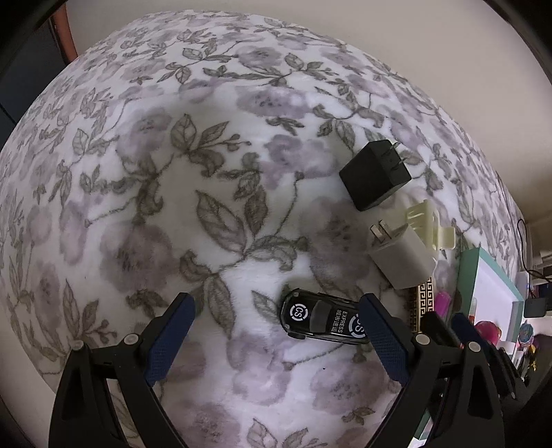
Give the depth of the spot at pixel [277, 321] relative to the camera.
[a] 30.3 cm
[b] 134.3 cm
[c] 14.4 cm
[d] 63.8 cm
[c]
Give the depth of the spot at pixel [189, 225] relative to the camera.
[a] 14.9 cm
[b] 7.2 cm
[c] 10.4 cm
[a]
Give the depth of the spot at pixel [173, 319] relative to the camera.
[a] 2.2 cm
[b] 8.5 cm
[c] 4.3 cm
[b]
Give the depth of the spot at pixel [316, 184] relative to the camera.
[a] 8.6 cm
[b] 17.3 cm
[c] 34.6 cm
[b]
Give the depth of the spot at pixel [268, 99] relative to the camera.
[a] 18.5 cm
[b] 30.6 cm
[a]
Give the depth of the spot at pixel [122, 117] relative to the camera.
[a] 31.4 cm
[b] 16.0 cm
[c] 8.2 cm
[b]
